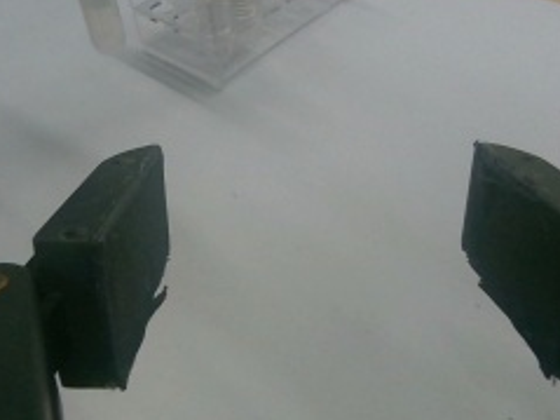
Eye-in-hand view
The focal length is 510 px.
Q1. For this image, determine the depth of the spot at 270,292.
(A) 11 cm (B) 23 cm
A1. B

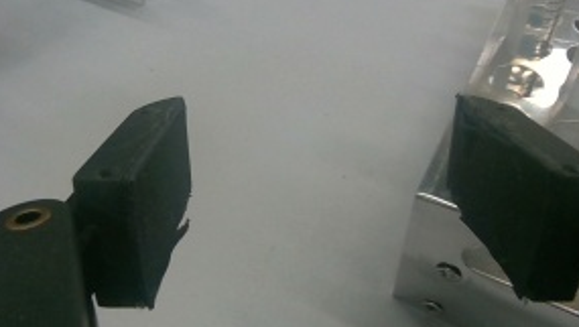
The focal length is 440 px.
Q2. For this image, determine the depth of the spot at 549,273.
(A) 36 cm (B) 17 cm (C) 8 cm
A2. C

